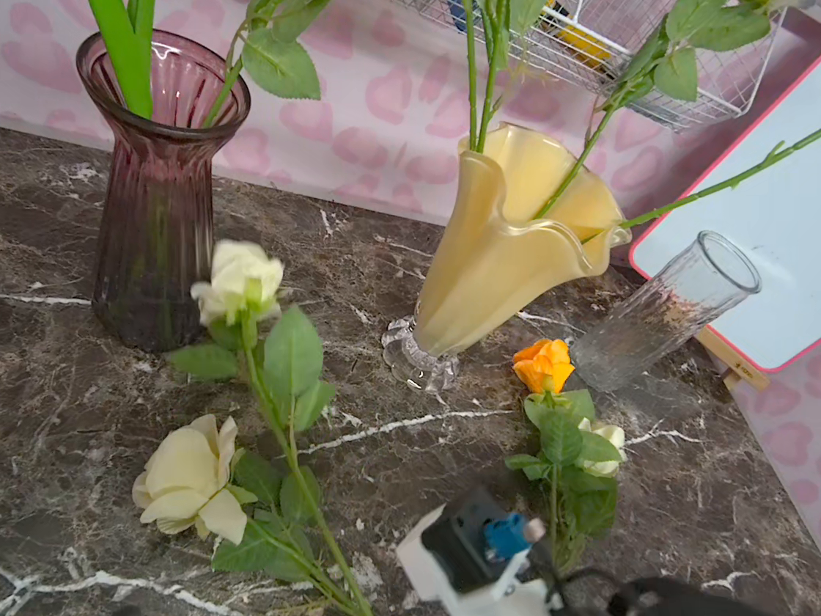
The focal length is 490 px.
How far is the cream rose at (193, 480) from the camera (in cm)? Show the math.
Actual size ≈ 8.0 cm
Edges: (186, 528), (203, 416)
Size in the image = √((203 - 186)² + (528 - 416)²) = 113 px
Distance from the camera = focal length · actual size / size in the image = 490 · 8.0 / 113 = 34.7 cm
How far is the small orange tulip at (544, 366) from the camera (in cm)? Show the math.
Actual size ≈ 5.8 cm
Edges: (533, 345), (559, 392)
Size in the image = √((559 - 533)² + (392 - 345)²) = 54 px
Distance from the camera = focal length · actual size / size in the image = 490 · 5.8 / 54 = 52.6 cm
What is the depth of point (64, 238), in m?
0.466
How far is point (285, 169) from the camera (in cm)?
62.8
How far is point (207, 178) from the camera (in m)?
0.337
